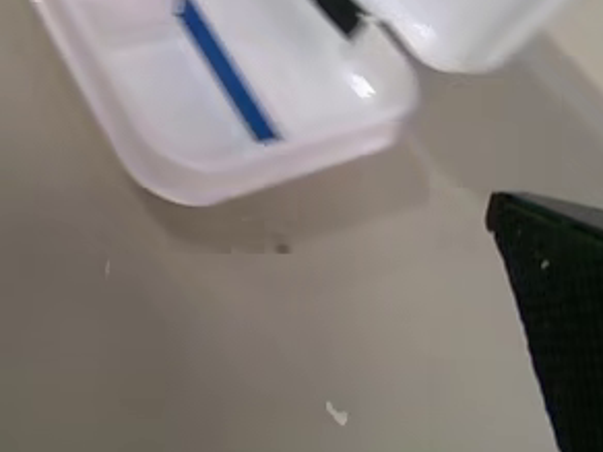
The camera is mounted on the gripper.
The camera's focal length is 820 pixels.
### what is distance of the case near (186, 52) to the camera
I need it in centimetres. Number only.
25.8

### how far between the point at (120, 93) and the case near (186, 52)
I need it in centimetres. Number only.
4.4

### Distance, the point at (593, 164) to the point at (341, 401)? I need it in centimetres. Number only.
15.4

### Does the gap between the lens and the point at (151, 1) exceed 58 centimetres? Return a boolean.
false

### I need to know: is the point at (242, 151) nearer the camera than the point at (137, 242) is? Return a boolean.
false

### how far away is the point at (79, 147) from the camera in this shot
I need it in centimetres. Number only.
22.1

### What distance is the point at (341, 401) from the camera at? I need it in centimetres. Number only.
20.5

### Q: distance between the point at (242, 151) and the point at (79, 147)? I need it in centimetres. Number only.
5.1

